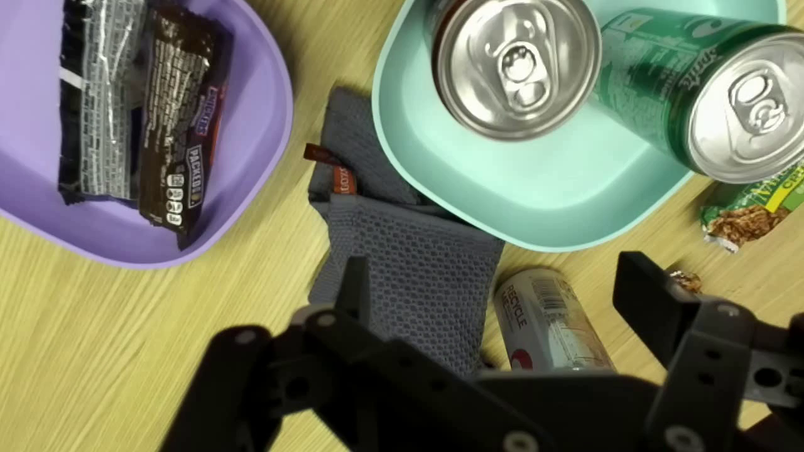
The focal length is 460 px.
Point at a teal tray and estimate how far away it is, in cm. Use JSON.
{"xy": [556, 190], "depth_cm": 29.6}
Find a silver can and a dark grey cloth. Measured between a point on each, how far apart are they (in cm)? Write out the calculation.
Silver can: at (515, 49), depth ≈ 15.1 cm
Dark grey cloth: at (434, 256), depth ≈ 28.3 cm
Offset in the image plane ≈ 8.1 cm
Depth offset = 28.3 − 15.1 = 13.2 cm
Straight-line distance = √(offset in the image plane² + depth offset²) = √(8.1² + 13.2²) = 15.5 cm
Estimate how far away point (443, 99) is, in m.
0.162
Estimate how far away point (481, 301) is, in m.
0.296
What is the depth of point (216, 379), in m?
0.091
